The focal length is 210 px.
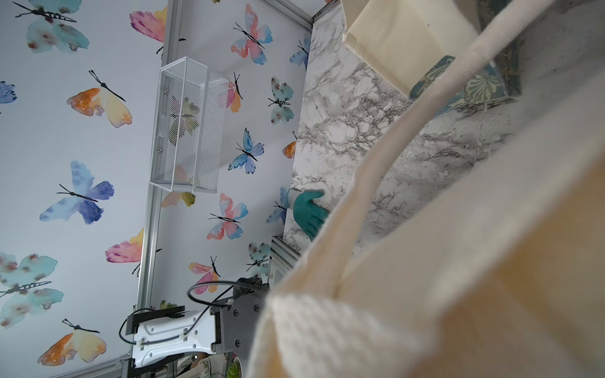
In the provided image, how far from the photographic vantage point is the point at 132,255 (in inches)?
22.14

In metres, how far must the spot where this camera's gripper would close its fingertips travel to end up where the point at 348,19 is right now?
0.271

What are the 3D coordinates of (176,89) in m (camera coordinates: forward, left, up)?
(0.533, 0.323, 0.231)

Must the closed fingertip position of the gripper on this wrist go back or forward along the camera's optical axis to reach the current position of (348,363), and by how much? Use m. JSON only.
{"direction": "back", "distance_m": 0.036}

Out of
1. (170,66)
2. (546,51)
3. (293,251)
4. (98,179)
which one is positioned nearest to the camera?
(546,51)

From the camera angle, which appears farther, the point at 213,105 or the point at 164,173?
the point at 164,173

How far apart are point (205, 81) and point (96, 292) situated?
1.829 ft

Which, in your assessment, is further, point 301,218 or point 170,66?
point 301,218

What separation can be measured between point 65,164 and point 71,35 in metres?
0.263

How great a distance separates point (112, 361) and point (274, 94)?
861mm

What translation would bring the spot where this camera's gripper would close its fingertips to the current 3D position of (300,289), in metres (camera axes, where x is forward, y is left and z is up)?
(0.002, 0.002, 0.007)

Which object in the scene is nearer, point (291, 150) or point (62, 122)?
point (62, 122)

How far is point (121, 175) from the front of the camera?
53.6 centimetres

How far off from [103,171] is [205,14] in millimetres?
471

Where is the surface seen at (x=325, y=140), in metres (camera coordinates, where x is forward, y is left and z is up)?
(0.608, -0.062, 0.126)

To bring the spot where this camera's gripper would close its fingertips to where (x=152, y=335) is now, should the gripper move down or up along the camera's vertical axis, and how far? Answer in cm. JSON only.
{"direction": "down", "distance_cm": 15.4}

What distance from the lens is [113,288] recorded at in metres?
0.547

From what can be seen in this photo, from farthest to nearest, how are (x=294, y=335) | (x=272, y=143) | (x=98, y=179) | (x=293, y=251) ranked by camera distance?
1. (x=272, y=143)
2. (x=293, y=251)
3. (x=98, y=179)
4. (x=294, y=335)

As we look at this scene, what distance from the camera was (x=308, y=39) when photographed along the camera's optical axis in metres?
0.775

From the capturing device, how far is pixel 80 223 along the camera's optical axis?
1.652ft

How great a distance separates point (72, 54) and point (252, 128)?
16.85 inches

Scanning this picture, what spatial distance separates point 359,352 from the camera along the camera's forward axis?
8.1 centimetres

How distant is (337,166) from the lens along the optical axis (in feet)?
1.842

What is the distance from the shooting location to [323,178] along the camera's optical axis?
601 mm

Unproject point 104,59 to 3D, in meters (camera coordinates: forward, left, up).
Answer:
(0.494, 0.467, 0.280)

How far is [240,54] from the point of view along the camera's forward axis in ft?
2.150

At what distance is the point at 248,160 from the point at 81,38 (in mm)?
456
